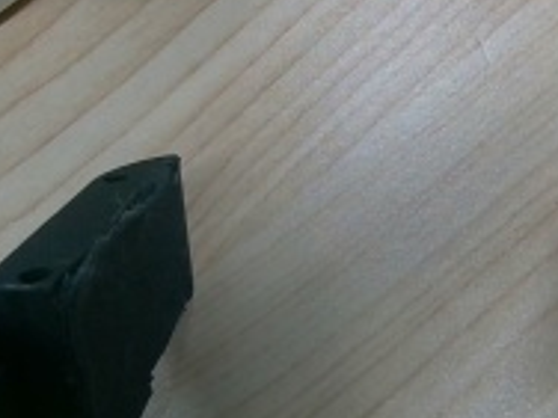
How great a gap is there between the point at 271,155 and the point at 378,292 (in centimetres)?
3.1

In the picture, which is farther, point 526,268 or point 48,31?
point 48,31

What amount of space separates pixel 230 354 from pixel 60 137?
0.05 meters

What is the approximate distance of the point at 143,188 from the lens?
0.09 meters

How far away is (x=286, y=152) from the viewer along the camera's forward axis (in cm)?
11.5

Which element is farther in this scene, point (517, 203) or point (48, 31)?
point (48, 31)

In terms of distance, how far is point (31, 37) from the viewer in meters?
0.13

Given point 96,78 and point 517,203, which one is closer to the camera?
point 517,203

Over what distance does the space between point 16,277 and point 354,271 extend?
2.09 inches

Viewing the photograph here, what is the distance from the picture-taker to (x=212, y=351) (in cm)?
10.2

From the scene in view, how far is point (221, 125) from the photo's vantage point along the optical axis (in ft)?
0.39

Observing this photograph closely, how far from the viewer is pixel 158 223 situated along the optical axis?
87 mm

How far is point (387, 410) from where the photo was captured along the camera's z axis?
95 millimetres

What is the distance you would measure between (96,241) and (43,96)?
0.06 meters

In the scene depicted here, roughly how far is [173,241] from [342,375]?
0.107 feet

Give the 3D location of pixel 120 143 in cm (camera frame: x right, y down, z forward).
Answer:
(-2.8, -1.2, 12.0)

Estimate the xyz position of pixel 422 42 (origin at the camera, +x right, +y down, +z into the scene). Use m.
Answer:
(0.028, -0.032, 0.122)

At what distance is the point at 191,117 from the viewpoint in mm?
121

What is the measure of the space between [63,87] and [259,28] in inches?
1.50

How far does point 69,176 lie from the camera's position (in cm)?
11.8

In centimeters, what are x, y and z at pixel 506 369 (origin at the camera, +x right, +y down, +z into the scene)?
(3.5, 2.5, 9.5)
